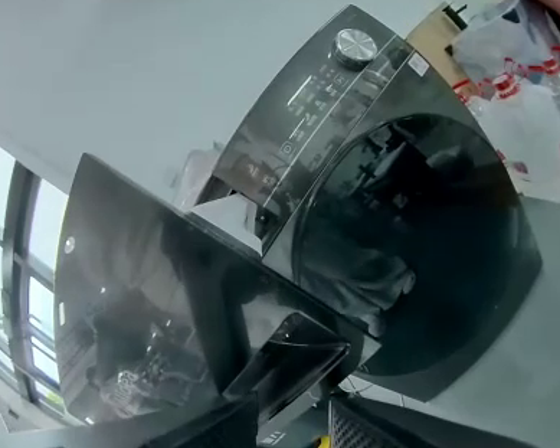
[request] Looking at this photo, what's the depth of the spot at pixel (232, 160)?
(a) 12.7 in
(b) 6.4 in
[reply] a
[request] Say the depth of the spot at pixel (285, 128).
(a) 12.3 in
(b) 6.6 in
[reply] a
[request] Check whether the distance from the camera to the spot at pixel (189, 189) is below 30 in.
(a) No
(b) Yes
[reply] b
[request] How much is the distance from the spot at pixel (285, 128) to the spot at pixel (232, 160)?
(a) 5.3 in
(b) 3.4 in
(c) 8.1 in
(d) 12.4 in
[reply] b
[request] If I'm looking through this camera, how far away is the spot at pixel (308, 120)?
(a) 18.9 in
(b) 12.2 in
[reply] b
